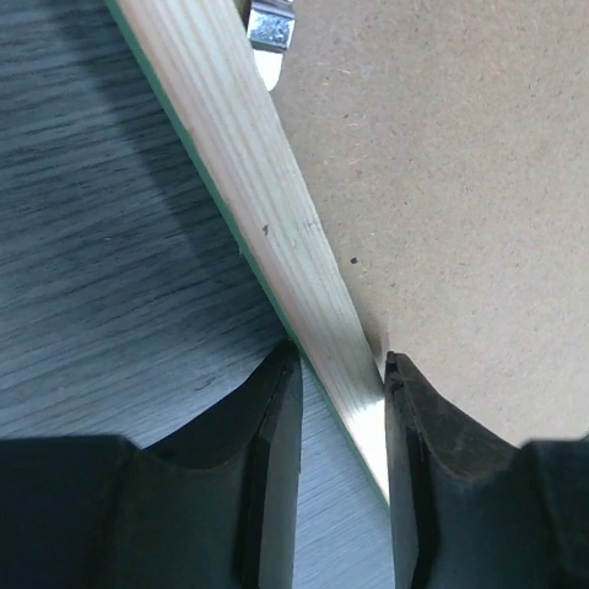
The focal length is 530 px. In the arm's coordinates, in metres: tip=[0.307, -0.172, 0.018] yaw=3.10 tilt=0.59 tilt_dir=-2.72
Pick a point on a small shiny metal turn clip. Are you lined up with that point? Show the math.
Small shiny metal turn clip: pixel (263, 39)
Spot straight below the gripper: (342, 358)
Error right in the picture ≈ -0.013 m
Error up in the picture ≈ 0.084 m
Picture right, in the arm's axes = (cos(yaw), sin(yaw)) = (cos(3.10), sin(3.10)) = (-0.999, 0.042)
Picture up, in the arm's axes = (-sin(yaw), cos(yaw)) = (-0.042, -0.999)
Move = error right * picture right + error up * picture up = -0.013 * (-0.999, 0.042) + 0.084 * (-0.042, -0.999) = (0.009, -0.084) m
Target = tip + move = (0.307, -0.172) + (0.009, -0.084) = (0.316, -0.256) m
Length of the move = sqrt(0.009^2 + (-0.084)^2) = 0.084 m
Lined up (within 0.02 m)? 0.084 >= 0.02, so no
